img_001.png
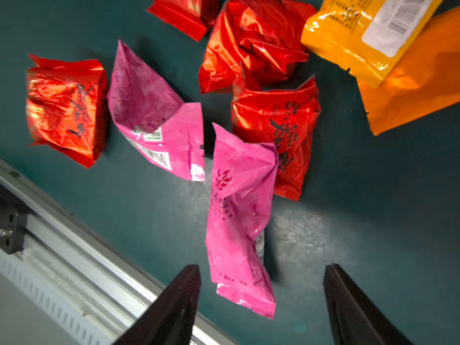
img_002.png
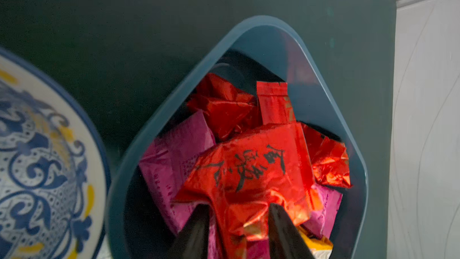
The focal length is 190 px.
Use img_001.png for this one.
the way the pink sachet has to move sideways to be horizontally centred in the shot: right.
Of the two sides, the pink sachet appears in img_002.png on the right.
